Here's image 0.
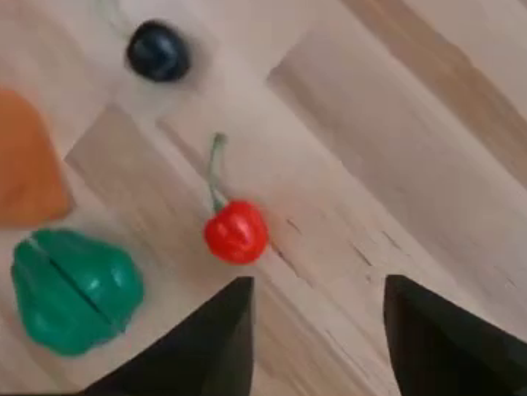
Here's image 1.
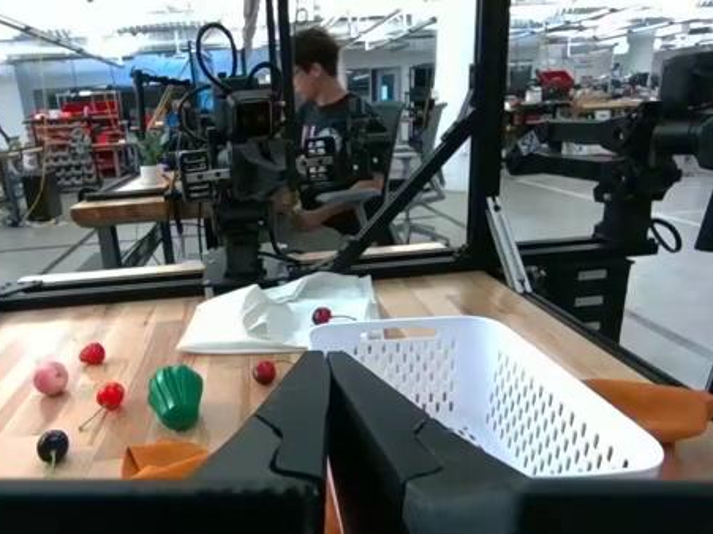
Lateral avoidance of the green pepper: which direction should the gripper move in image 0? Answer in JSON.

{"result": "right"}

